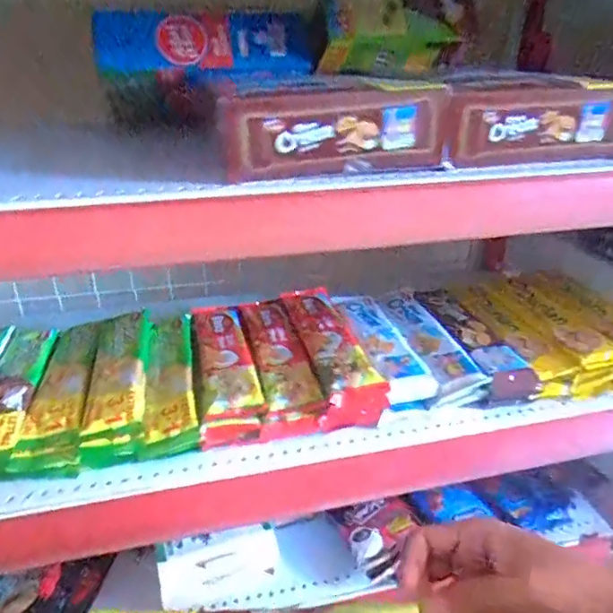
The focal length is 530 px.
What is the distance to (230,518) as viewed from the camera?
450 mm

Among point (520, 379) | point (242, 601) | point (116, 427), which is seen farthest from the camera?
point (242, 601)

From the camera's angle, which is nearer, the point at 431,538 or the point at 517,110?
the point at 431,538

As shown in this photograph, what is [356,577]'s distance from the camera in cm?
57.2

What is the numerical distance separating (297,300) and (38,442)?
303mm

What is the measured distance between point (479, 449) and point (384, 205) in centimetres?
25.9

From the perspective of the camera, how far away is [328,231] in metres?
0.414

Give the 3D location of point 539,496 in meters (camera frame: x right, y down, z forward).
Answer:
(0.291, 0.237, 0.655)

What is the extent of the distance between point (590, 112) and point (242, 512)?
0.425 meters

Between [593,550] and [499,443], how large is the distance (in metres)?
0.263

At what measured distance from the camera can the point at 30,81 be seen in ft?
1.728

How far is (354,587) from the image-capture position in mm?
569

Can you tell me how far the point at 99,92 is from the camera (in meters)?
0.516

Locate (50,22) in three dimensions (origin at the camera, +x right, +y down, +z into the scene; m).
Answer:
(-0.237, -0.263, 0.487)

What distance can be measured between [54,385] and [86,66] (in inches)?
12.05

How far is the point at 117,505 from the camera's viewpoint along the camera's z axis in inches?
17.02

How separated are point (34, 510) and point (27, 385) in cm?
12.6

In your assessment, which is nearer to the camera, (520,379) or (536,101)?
(536,101)

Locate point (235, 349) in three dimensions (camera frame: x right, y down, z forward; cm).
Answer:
(-7.4, 4.5, 54.4)

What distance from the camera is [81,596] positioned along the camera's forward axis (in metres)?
0.528

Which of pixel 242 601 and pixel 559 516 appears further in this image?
pixel 559 516

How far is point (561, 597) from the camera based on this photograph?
0.922 ft

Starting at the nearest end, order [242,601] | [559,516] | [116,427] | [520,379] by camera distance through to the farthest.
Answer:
[116,427] < [520,379] < [242,601] < [559,516]
